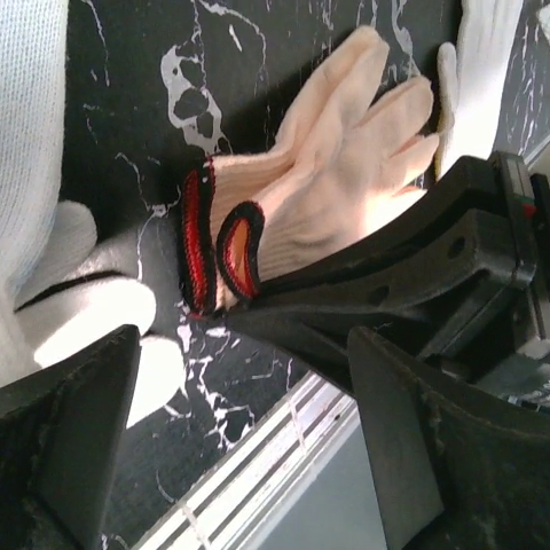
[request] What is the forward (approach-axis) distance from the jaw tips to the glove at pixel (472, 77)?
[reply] 25.8 centimeters
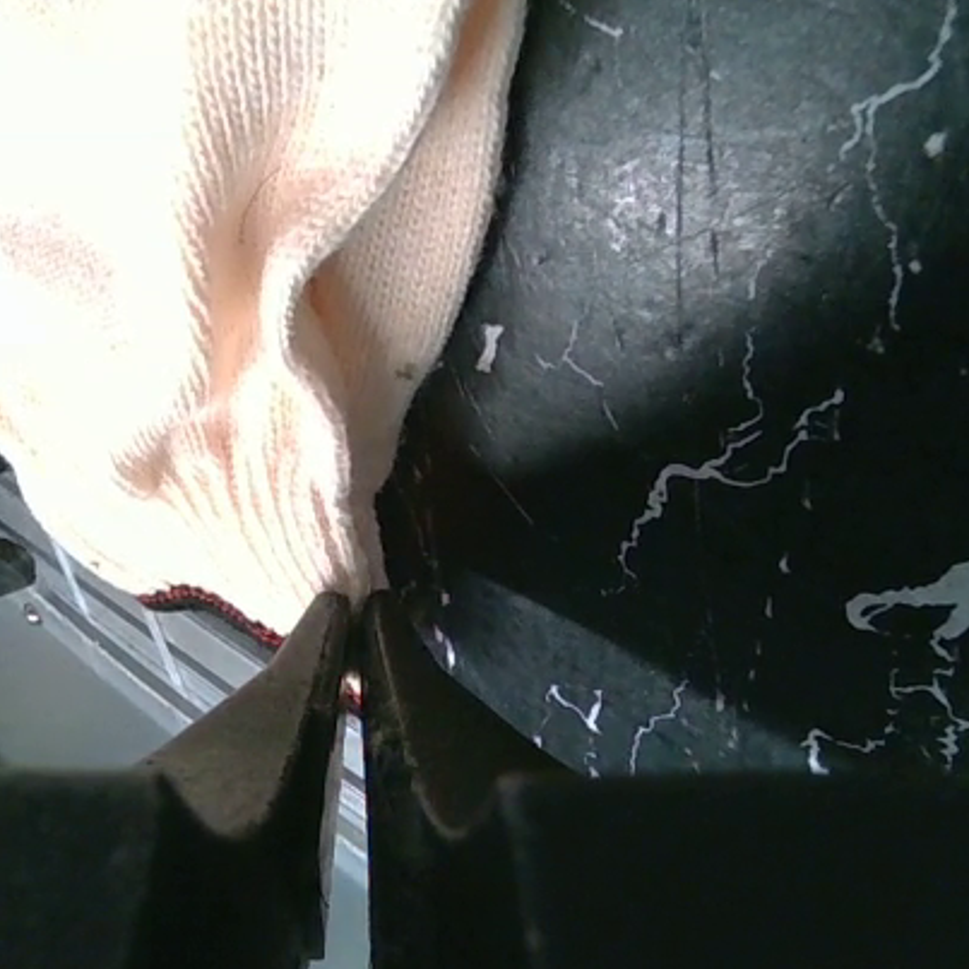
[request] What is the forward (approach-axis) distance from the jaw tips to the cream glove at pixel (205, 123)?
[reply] 1.6 centimeters
